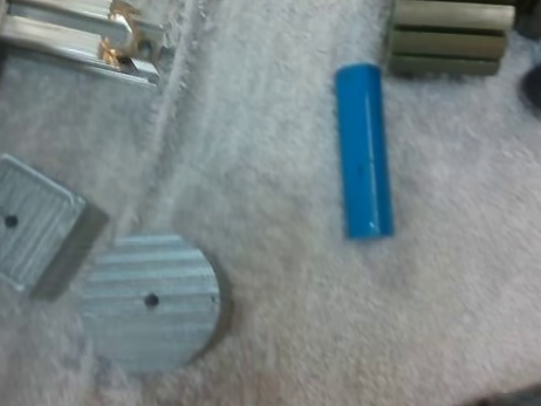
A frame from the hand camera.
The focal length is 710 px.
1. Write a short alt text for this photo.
A blue cylinder and several metal parts lie on a pale, fuzzy cloth surface.
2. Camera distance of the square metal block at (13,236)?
25.7 centimetres
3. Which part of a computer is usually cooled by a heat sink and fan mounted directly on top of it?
The processor (CPU)
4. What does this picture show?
It shows a light-coloured fabric surface seen from above, with a shiny blue cylinder, a round grey piece and a squarish grey block that each have a small dark hole, and other metallic parts near the top edge.
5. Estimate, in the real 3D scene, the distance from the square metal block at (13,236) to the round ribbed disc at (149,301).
5.5 centimetres
